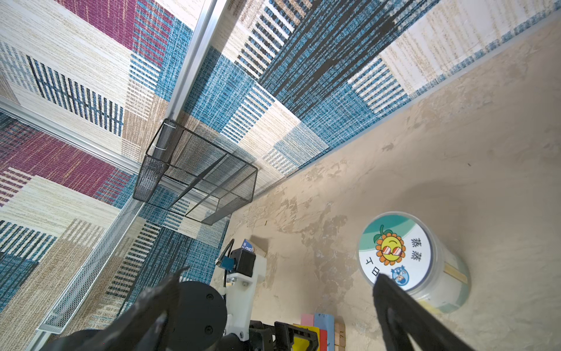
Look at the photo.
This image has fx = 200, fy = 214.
Which one is deeper in the image, the surface at (431,103) or the surface at (215,100)? Answer in a sentence.
Checking the surface at (215,100) against the surface at (431,103), the farther from the camera turns out to be the surface at (215,100).
I'd like the distance from the camera to the surface at (113,212). Roughly is fine. Answer in a sentence.
In this image, the depth of the surface at (113,212) is roughly 731 mm.
From where the camera sits, does the surface at (194,102) lie nearer than the surface at (171,46)?
Nope.
Need the closer of the surface at (57,50) and the surface at (77,186) to the camera. Answer in a sentence.
Comparing how far the surface at (57,50) and the surface at (77,186) are from the camera, the nearer is the surface at (57,50).
Give the 3D distance separating the surface at (113,212) and the surface at (57,50). Roughly is fine. Answer in a sentence.
The 3D distance between the surface at (113,212) and the surface at (57,50) comes to 491 mm.
